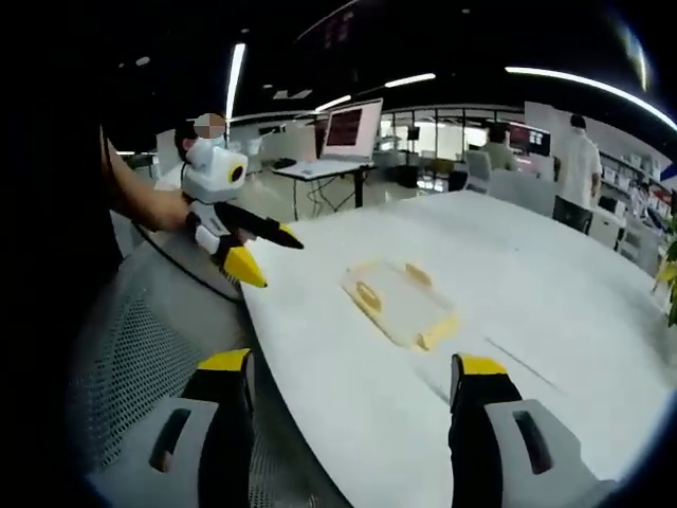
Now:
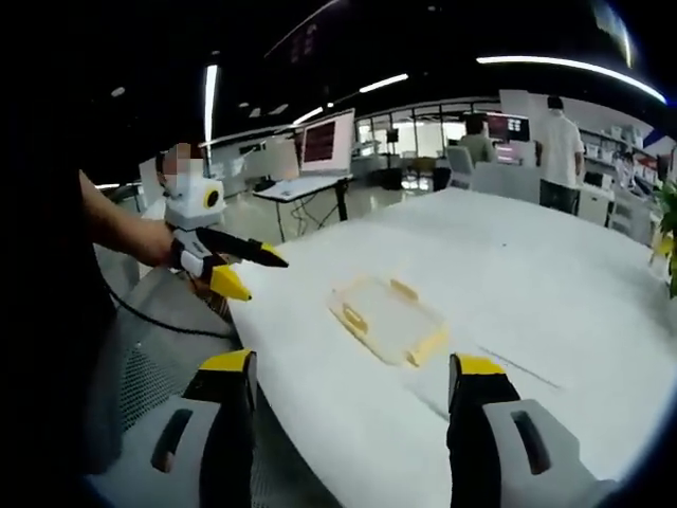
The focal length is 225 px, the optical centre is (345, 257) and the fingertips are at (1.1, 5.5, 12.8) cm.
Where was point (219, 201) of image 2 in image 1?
[242, 176]
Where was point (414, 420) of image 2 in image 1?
[419, 404]
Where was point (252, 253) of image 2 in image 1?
[269, 232]
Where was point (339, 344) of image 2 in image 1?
[349, 322]
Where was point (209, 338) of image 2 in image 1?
[216, 297]
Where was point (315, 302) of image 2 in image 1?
[328, 280]
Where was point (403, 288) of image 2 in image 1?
[418, 273]
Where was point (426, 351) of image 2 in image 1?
[438, 334]
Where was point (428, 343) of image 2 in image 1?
[440, 327]
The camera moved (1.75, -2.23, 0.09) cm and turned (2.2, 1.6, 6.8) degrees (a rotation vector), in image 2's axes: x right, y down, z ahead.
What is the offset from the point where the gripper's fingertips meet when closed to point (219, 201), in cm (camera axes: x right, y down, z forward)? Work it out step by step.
Same point in image 1: (242, 176)
Lens distortion: too large to triangulate
Depth by eye ~ 26.7 cm
Right of the camera ~ -17.4 cm
Down from the camera ~ -7.7 cm
Offset = (right, down, depth) - fingertips = (-17.4, -7.7, 26.7) - (1.1, 5.5, 12.8) = (-18.5, -13.2, 13.9) cm
Between the fingers? no
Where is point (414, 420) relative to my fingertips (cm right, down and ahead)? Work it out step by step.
Same point in image 1: (419, 404)
Lens distortion: too large to triangulate
Depth by eye ~ 17.7 cm
Right of the camera ~ 6.9 cm
Down from the camera ~ 16.6 cm
Offset = (right, down, depth) - fingertips = (6.9, 16.6, 17.7) - (1.1, 5.5, 12.8) = (5.8, 11.1, 4.9) cm
Between the fingers? no
